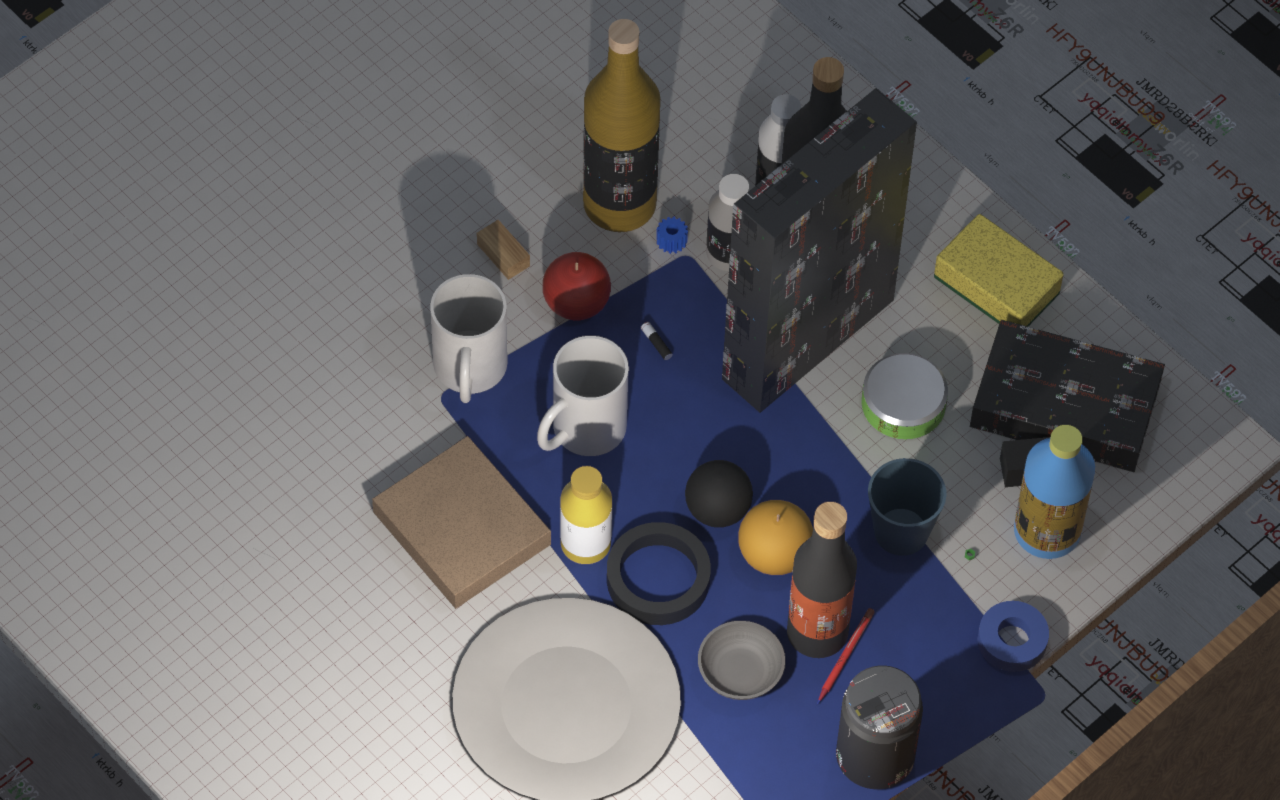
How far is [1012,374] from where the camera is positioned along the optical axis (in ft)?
13.794

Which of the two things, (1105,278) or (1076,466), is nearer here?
(1076,466)

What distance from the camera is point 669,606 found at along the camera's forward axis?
13.395ft

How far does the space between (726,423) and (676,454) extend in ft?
0.203

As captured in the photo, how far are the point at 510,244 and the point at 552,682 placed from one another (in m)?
0.492

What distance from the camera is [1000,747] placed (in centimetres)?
471.3

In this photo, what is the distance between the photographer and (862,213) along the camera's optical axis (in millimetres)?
4067

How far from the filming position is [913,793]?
4.682 meters

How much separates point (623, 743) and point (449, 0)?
89.6 cm

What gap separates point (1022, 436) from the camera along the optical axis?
420.3 centimetres

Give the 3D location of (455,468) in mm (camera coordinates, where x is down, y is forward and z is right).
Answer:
(68, 4150, -182)

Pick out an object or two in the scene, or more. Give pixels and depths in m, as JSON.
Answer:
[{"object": "pen", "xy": [846, 653], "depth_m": 4.079}, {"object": "bottle", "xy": [621, 137], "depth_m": 4.180}]

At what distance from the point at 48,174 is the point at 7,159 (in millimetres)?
47

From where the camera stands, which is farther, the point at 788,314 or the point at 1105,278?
the point at 1105,278

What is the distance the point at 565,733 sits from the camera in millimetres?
4034

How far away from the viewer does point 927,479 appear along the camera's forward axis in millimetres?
4115

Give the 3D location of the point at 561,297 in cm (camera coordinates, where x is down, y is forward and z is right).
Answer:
(-10.3, 422.9, -7.9)

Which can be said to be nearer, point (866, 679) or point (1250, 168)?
point (866, 679)
